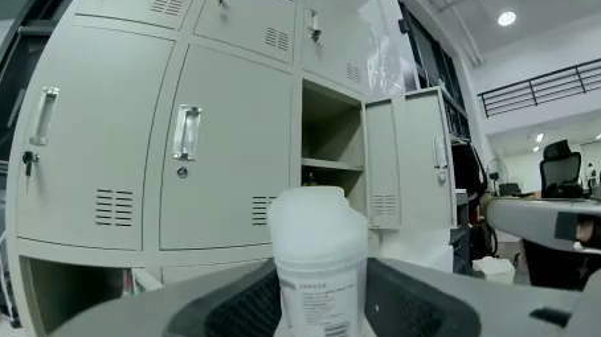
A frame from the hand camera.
Query: Depth to the white plastic bottle near (319, 239), please. Use a full sentence.
Result: The z-distance from the camera to the white plastic bottle near (319, 239) is 3.6 inches.
Query: Is the locker near (228, 155) more than 6 inches in width? Reply YES or NO.
Result: YES
